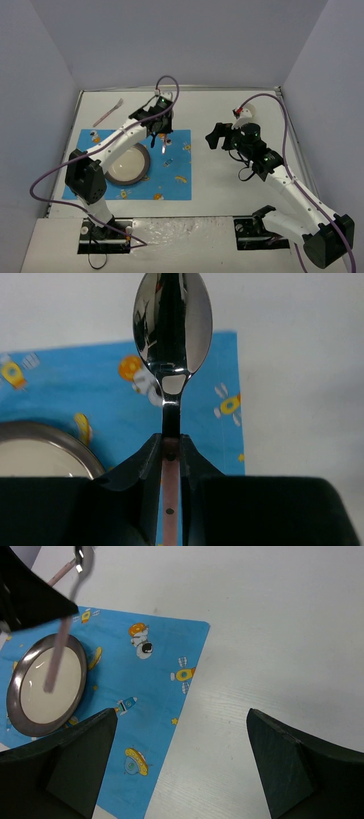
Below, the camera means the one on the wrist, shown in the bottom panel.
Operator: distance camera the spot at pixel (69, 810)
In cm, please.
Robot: Approx. 9 centimeters.
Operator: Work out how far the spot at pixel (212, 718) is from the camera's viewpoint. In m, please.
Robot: Approx. 0.35 meters.
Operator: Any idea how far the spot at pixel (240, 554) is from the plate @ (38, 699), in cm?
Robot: Approx. 50 centimeters.
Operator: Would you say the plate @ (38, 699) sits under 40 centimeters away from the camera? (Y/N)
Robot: N.
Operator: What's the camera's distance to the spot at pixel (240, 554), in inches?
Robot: Approx. 16 inches.
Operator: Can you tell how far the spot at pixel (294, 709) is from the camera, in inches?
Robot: Approx. 12 inches.
